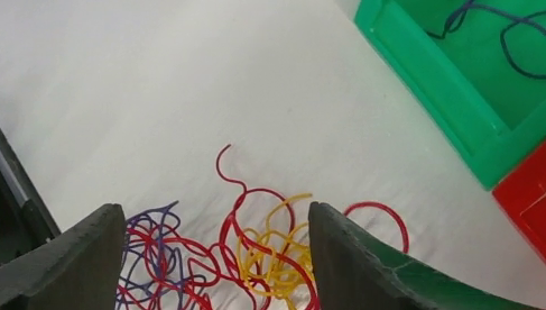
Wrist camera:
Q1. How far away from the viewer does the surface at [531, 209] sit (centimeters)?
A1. 21 centimeters.

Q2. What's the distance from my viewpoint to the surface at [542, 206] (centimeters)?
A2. 21 centimeters.

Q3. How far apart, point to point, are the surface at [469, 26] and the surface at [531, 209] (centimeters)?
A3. 12 centimeters.

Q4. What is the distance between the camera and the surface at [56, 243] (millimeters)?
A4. 103 millimeters.

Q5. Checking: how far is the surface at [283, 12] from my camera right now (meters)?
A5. 0.35 meters.

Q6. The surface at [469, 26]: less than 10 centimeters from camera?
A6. Nope.

